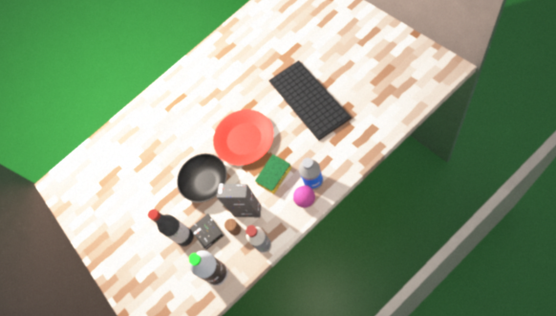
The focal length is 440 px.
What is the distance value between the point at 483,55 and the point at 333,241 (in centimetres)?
99.7

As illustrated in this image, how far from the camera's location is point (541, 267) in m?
1.80

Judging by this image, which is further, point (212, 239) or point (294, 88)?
point (294, 88)

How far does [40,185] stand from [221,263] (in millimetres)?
793

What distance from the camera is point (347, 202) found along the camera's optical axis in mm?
2060

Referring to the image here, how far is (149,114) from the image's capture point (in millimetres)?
1601

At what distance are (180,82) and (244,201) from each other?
637 millimetres

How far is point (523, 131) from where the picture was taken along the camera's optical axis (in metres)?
2.05

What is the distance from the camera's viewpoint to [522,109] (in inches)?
82.45

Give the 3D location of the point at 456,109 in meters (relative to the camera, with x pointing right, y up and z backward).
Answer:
(0.661, 0.180, -1.690)

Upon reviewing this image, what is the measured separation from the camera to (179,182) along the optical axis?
1419mm

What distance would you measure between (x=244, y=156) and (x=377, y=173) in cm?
87.1

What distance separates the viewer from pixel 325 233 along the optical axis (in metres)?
2.02

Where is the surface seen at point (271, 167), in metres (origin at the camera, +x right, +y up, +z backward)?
(-0.021, -0.028, -1.378)

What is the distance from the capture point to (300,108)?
1.47 metres

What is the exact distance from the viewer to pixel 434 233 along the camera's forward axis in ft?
6.33

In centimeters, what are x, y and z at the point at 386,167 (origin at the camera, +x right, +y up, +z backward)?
(50.3, -4.3, -209.8)

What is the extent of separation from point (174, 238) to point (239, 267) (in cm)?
20.8

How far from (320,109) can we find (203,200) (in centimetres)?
48.0
